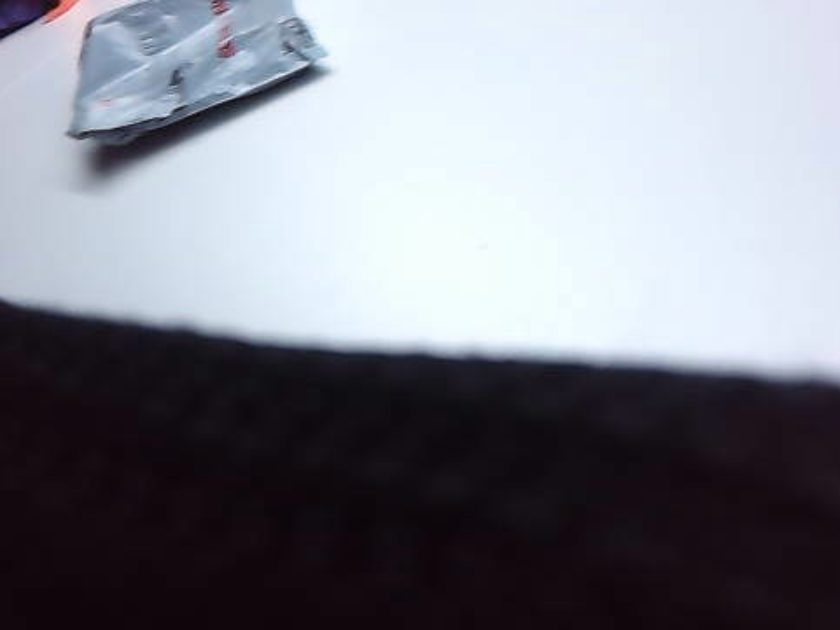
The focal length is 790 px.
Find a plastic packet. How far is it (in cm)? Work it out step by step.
Position in the image: (193, 48)
Edges: (77, 92), (292, 8)
Size in pixels = √((292 - 77)² + (92 - 8)²) = 231 px
Physical size ≈ 21.0 cm
Distance = focal length × physical size / size in pixels = 790 × 21.0 / 231 = 71.8 cm
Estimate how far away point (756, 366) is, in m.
0.300
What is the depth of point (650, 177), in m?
0.406
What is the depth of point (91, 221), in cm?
62.3
